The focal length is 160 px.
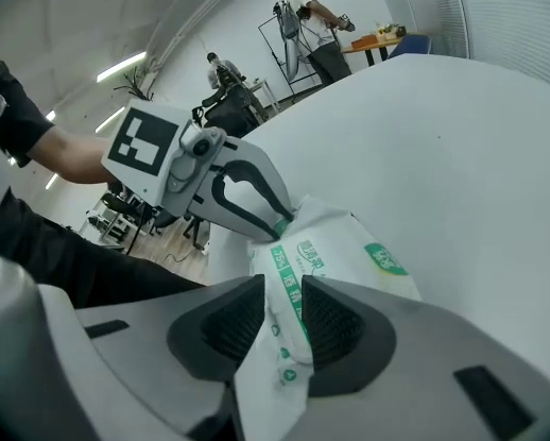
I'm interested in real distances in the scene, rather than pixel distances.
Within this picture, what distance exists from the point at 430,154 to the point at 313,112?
1.175ft

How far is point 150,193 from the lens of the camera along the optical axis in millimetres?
124

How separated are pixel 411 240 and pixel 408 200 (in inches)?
1.96

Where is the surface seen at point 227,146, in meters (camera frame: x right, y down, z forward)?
(-0.054, -0.083, 0.166)

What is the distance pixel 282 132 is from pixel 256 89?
330.7 centimetres

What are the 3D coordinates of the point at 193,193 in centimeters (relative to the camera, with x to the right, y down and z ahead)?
(-8.4, -2.6, 15.6)

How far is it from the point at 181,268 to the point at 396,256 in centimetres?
230.2

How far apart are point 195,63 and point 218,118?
11.251 ft

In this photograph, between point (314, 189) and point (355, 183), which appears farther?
point (314, 189)

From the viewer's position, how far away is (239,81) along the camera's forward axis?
74.05 inches

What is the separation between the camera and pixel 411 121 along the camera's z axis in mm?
196

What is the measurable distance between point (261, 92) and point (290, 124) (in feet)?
13.307

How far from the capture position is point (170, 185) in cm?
14.6

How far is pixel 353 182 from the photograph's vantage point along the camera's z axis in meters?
0.202

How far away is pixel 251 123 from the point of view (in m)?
1.784

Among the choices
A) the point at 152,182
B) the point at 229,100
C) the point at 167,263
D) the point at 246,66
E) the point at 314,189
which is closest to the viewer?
the point at 152,182

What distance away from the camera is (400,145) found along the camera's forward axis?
0.613 ft

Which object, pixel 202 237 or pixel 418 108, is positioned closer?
pixel 418 108

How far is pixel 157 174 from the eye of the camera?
0.123 meters

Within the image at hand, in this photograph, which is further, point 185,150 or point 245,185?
point 245,185

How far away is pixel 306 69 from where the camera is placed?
2587 millimetres

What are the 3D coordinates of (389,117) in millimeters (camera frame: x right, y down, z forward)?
(223, -196, 231)

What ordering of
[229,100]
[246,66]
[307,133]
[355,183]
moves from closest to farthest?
[355,183] < [307,133] < [229,100] < [246,66]
